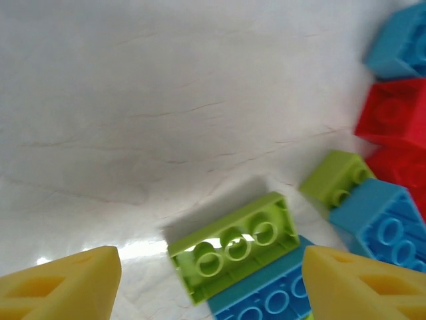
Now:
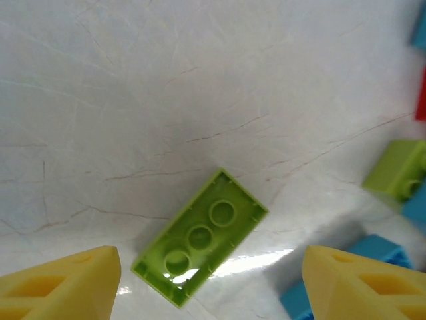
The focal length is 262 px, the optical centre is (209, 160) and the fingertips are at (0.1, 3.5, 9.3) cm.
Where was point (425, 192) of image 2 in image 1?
[350, 202]
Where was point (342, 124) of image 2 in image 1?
[290, 126]
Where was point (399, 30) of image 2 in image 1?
[356, 46]
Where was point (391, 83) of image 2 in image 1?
[341, 95]
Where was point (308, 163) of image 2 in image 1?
[253, 159]
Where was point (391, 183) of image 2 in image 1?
[324, 190]
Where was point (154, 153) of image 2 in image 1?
[89, 123]
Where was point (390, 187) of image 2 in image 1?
[322, 194]
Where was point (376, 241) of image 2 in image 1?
[301, 242]
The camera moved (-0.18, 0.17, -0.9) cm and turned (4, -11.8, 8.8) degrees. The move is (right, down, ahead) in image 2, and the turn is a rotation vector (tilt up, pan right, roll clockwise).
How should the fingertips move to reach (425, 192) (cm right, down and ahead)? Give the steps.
In image 1: (350, 202)
Lens distortion: small, but the shift is too small to rely on once the turn is undone
Depth ≈ 11.7 cm
Right of the camera ≈ 9.8 cm
Down from the camera ≈ 1.4 cm
Offset = (right, down, depth) − fingertips = (9.8, 1.4, 11.7) − (0.1, 3.5, 9.3) = (9.7, -2.1, 2.4) cm
Would closing now pinch that exact spot? no
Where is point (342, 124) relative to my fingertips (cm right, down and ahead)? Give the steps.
In image 1: (290, 126)
Lens distortion: small
Corrected for the turn = (290, 126) rotated by (-4, 11.8, -8.8) degrees = (347, 125)
Disparity in x = 347 − 342 = 5 px, too small to triangulate
Depth ≈ 14.0 cm
Right of the camera = (x − centre x) × depth / focal length = (342 − 209) × 14.0 / 262 = 7.1 cm
Down from the camera = (y − centre y) × depth / focal length = (124 − 160) × 14.0 / 262 = -1.9 cm
Offset = (right, down, depth) − fingertips = (7.1, -1.9, 14.0) − (0.1, 3.5, 9.3) = (7.0, -5.4, 4.7) cm
Would closing now pinch that exact spot? no
